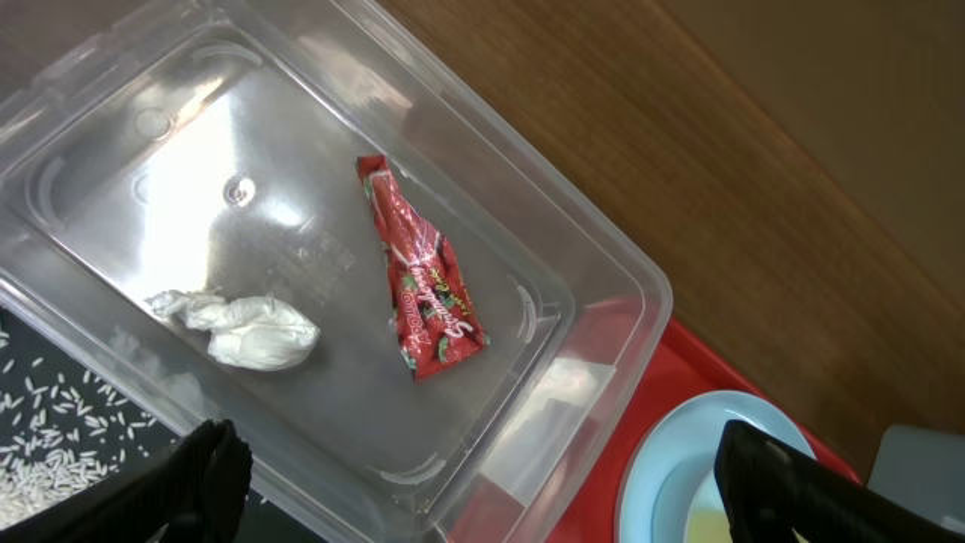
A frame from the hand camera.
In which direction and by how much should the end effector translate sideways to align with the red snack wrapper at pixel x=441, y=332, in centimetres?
left: 2.6

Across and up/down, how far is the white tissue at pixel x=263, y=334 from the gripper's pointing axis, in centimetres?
left: 11.1; down: 6.4

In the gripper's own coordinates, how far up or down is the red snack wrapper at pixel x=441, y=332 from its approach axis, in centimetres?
down: 9.0

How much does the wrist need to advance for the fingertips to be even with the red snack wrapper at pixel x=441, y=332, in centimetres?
17.9

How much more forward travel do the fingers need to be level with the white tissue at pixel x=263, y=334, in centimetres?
13.6

